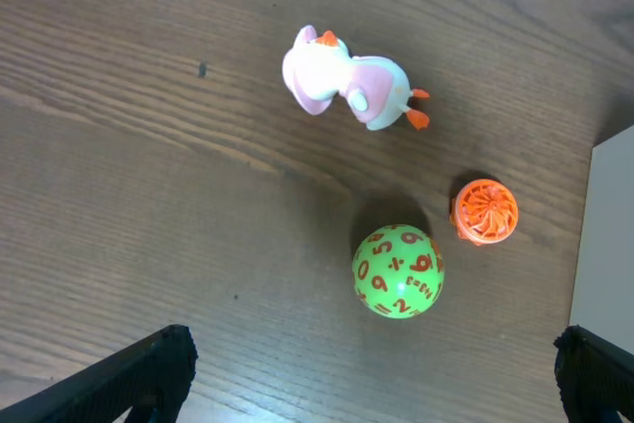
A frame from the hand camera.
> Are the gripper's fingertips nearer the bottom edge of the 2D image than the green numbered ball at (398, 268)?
Yes.
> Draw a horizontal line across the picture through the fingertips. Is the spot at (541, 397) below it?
Yes.
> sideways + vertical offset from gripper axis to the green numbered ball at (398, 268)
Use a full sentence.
To center the green numbered ball at (398, 268) on the tool axis, the gripper moves 1.9 cm right and 6.8 cm down.
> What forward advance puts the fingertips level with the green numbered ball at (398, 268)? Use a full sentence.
Along where the gripper points, the separation between its tips and the green numbered ball at (398, 268) is 13.3 cm.
